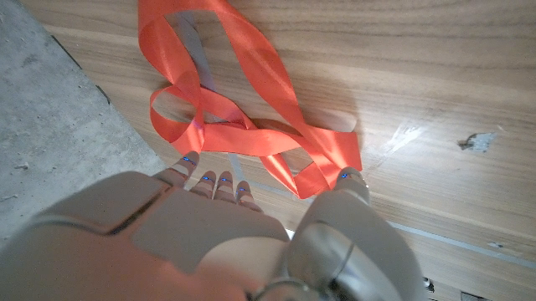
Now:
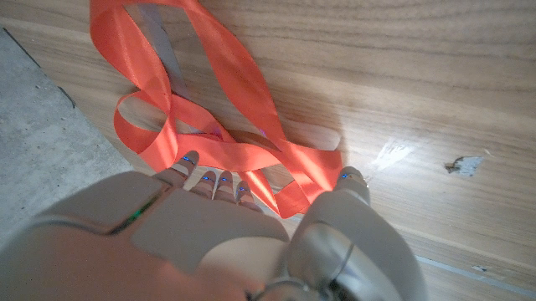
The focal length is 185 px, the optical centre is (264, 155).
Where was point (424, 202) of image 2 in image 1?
[438, 180]
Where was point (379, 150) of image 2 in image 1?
[394, 130]
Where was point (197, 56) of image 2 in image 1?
[224, 51]
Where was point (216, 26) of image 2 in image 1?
[244, 24]
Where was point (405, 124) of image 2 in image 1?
[419, 105]
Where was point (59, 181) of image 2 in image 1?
[100, 170]
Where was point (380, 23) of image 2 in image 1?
[395, 13]
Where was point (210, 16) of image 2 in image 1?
[239, 15]
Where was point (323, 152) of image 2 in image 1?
[341, 134]
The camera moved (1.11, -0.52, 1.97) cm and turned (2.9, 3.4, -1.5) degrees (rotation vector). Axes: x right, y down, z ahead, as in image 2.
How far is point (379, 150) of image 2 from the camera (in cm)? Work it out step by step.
In image 1: (394, 130)
Lens distortion: small
Without the rotation = (394, 130) rotated by (-2.9, -3.4, 1.5) degrees = (378, 143)
Parallax in y = 143 − 150 = -7 px, too small to triangulate
Depth by eye ≈ 16.8 cm
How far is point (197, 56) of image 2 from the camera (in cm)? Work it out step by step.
In image 1: (224, 51)
Lens distortion: small, but non-square pixels can throw off triangulation
Depth by eye ≈ 15.8 cm
